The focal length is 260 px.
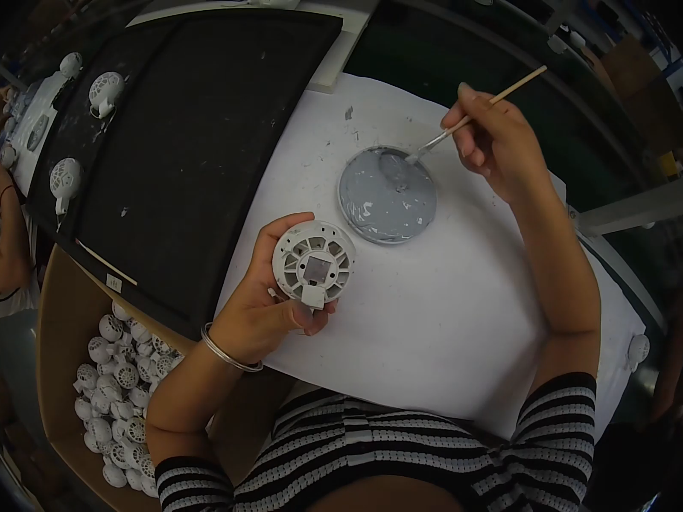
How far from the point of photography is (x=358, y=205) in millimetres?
245

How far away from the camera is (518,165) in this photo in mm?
152

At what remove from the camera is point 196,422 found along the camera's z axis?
0.687 feet

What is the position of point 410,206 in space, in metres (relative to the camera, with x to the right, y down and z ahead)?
(0.068, -0.049, 0.250)

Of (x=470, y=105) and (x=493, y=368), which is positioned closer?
(x=470, y=105)

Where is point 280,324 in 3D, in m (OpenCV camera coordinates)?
(-0.044, 0.050, 0.183)

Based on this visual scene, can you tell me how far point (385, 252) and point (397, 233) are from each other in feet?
0.079

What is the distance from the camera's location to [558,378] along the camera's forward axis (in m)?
0.169

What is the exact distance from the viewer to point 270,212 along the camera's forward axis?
0.255 metres

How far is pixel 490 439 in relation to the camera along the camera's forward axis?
26.8 cm

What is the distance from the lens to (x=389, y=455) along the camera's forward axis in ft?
0.590

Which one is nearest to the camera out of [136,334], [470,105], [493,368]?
[470,105]

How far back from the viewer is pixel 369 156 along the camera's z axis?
253 millimetres

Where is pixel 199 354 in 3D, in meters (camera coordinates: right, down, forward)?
(-0.126, 0.089, 0.199)

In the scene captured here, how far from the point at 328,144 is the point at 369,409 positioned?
12.85 inches

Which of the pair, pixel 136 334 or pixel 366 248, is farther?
pixel 136 334

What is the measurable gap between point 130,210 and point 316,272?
24.7cm

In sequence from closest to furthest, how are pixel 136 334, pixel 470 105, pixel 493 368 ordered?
pixel 470 105
pixel 493 368
pixel 136 334

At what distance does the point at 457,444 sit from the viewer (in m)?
0.172

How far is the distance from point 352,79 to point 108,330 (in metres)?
0.676

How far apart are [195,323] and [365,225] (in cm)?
19.1

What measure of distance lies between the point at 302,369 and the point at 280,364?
0.074 feet
